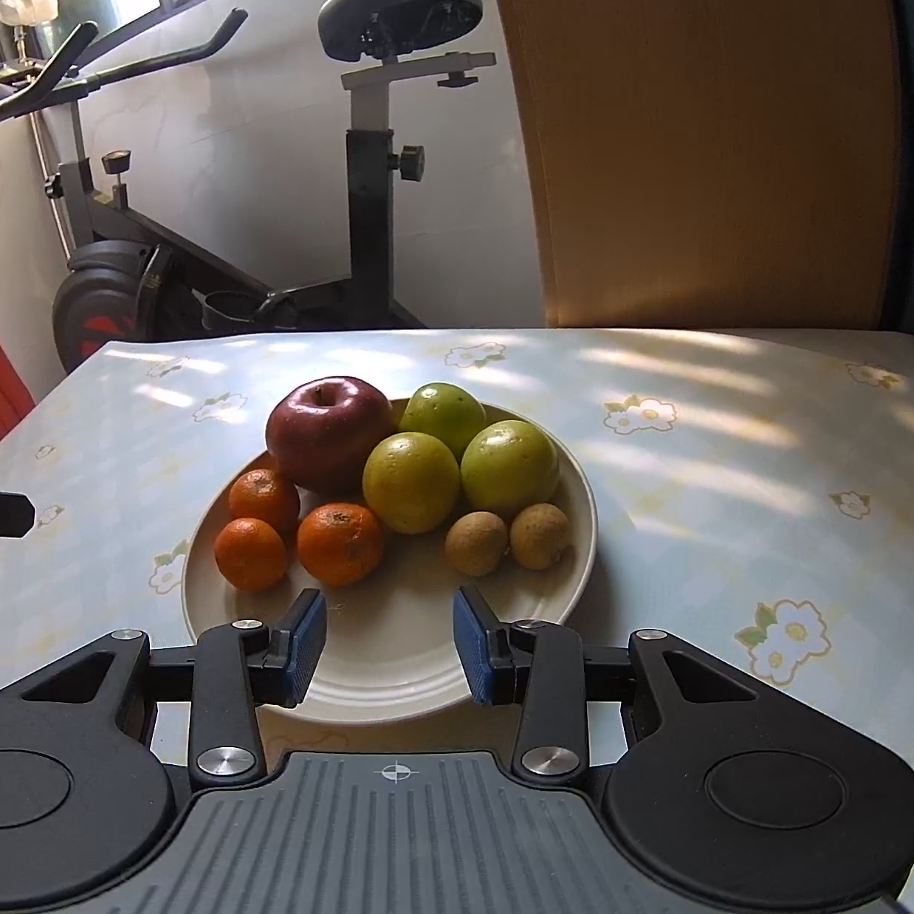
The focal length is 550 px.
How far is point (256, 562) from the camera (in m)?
0.252
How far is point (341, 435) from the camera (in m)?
0.273
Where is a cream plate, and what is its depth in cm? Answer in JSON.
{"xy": [401, 671], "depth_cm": 21.8}
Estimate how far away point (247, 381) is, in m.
0.448
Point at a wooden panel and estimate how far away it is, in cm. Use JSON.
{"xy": [711, 139], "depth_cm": 29.4}
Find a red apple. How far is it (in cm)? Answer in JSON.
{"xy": [331, 431], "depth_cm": 27.1}
